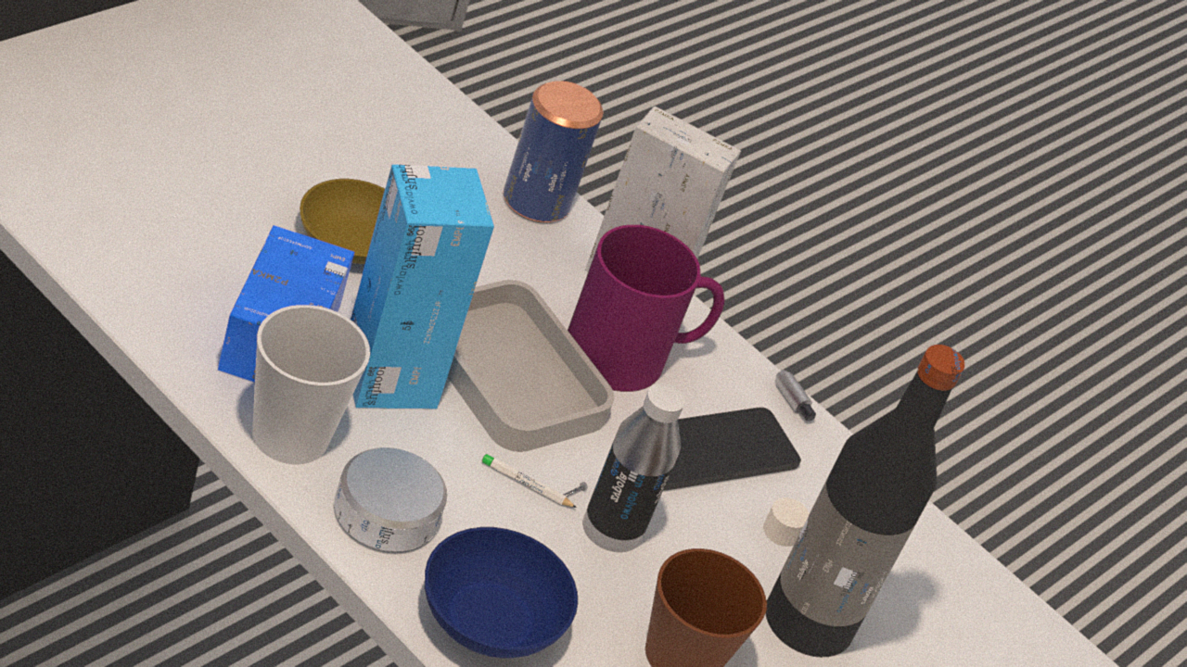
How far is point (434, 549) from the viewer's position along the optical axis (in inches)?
66.75

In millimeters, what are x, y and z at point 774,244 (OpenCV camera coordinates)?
(293, -145, 3599)

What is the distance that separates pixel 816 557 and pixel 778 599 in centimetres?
7.2

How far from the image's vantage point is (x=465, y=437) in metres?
1.846

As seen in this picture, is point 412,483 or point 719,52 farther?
point 719,52

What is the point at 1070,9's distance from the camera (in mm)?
4395

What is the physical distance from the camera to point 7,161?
6.369 feet

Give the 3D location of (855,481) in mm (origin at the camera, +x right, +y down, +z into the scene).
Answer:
(195, 110, 1657)

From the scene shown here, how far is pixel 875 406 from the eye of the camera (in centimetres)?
337.7

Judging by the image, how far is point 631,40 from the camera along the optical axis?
3910mm

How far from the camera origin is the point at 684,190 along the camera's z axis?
1.943 m

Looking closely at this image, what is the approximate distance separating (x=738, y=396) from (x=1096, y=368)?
1753 millimetres

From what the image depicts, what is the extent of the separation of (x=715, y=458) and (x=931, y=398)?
12.74 inches

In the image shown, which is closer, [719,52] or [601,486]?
[601,486]

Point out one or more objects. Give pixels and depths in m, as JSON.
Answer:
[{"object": "bottle", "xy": [862, 517], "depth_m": 1.668}, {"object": "cup", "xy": [705, 605], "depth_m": 1.742}]

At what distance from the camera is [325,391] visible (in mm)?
1705

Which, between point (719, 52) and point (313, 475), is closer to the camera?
point (313, 475)

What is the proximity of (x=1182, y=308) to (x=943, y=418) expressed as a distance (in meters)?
0.620
